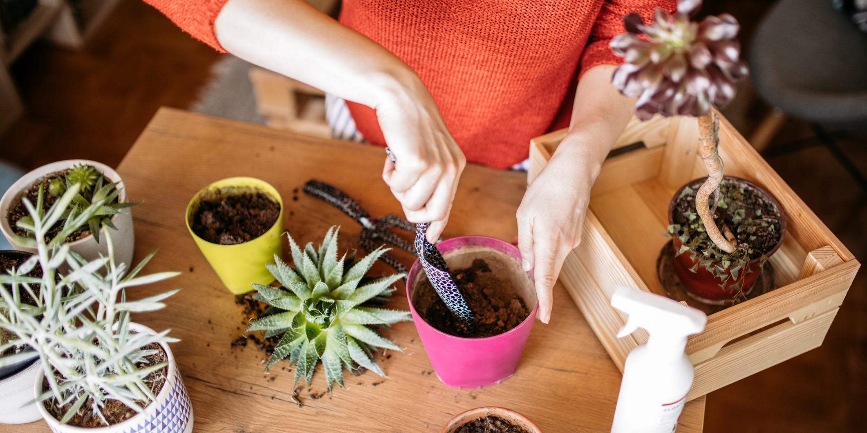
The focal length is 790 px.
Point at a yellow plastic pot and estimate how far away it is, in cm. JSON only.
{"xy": [247, 252], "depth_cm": 82.0}
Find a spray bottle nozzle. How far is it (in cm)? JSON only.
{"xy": [656, 314], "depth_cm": 61.4}
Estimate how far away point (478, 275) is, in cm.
81.4
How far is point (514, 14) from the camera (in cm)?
90.3
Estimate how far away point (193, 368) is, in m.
0.816
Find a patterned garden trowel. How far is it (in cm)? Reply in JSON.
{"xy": [439, 272], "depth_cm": 72.3}
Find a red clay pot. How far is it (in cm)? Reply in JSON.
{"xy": [704, 276], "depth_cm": 81.1}
